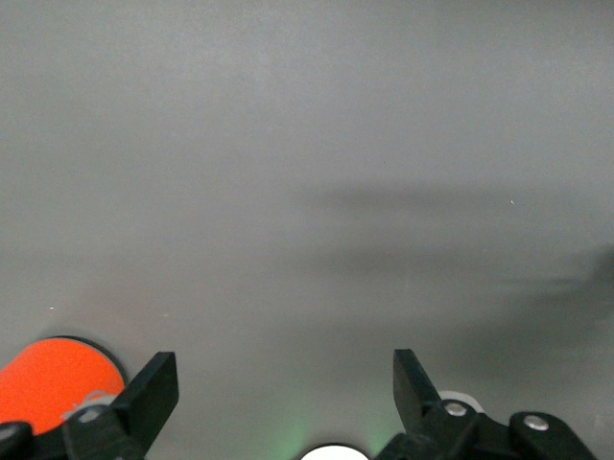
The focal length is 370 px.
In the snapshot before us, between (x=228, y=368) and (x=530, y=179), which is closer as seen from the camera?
(x=530, y=179)

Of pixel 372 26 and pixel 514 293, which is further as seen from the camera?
pixel 514 293

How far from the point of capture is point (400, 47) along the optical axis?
18.02 inches

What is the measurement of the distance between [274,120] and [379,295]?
300mm

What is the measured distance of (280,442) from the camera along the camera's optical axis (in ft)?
2.22

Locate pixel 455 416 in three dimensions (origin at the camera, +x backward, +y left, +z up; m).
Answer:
(-0.102, -0.040, -0.050)

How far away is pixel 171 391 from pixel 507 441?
0.386 ft

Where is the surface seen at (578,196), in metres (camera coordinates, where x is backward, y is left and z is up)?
(-0.514, -0.375, 0.052)

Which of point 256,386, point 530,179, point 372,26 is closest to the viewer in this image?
point 372,26

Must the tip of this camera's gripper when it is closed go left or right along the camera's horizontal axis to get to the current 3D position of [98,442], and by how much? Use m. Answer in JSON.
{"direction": "left", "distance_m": 0.042}

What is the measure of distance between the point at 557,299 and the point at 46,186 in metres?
0.78

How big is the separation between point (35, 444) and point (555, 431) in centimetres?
13.7

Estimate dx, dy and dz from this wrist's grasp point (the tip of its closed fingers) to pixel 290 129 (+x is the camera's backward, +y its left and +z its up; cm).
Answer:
(-33.0, 1.6, 20.1)

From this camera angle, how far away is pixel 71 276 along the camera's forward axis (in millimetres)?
576

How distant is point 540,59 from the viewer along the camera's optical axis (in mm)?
458

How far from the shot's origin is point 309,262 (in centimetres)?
55.7

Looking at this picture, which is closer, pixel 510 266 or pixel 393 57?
pixel 393 57

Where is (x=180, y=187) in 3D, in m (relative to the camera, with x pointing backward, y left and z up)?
(-0.524, 0.182, 0.066)

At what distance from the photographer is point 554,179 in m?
0.51

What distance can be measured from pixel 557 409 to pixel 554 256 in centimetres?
29.4

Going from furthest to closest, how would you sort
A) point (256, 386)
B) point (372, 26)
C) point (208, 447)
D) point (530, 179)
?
point (208, 447), point (256, 386), point (530, 179), point (372, 26)

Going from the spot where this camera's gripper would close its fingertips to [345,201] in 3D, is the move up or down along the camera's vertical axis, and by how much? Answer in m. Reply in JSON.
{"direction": "up", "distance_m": 0.108}

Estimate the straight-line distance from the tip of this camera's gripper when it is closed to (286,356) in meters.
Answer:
0.47

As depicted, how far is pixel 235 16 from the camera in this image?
45.1 cm

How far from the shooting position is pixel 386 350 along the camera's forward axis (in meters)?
0.60

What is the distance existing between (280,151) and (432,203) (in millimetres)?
223

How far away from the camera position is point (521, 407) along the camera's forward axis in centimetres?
63.7
